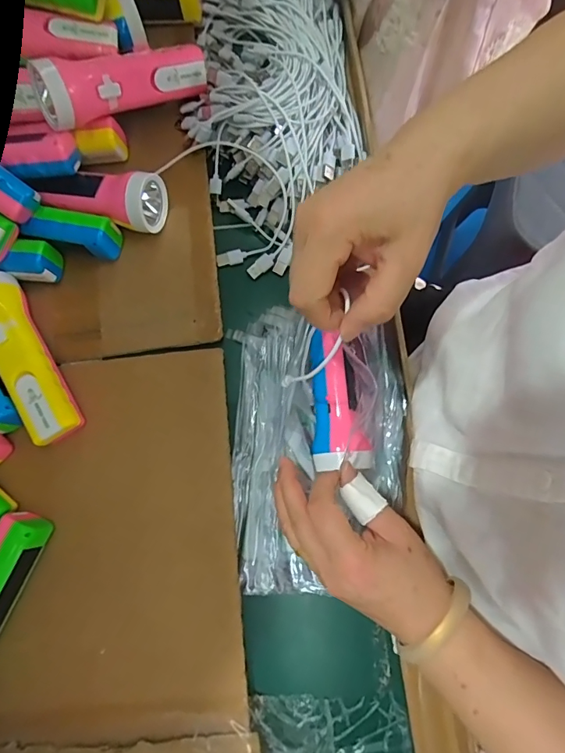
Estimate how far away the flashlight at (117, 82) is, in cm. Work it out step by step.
Edges: (35, 95), (207, 78)
Physical size ≈ 16.4 cm
Size in the image = √((207 − 35)² + (95 − 78)²) = 173 px
Focal length ≈ 440 px
Distance = focal length × physical size / size in the image = 440 × 16.4 / 173 = 41.7 cm
